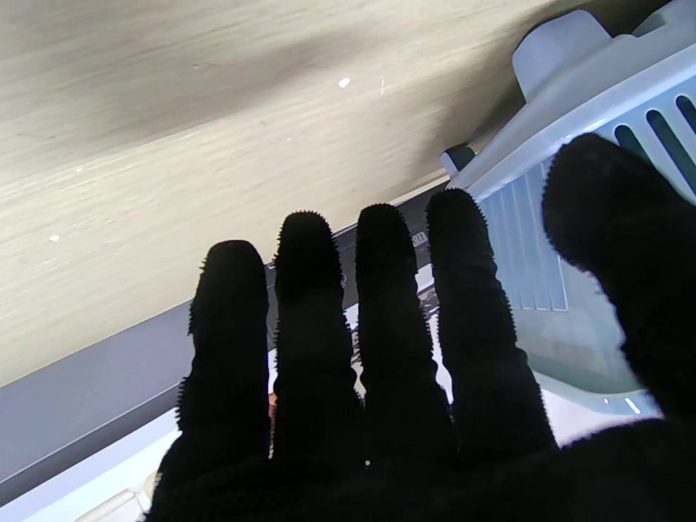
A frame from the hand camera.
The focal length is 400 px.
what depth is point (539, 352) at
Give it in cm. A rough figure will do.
24 cm
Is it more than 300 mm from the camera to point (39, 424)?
yes
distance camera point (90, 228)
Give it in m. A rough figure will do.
0.20 m
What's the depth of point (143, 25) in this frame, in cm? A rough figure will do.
11 cm
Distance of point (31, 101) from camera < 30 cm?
yes
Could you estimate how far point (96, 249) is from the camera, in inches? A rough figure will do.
9 in
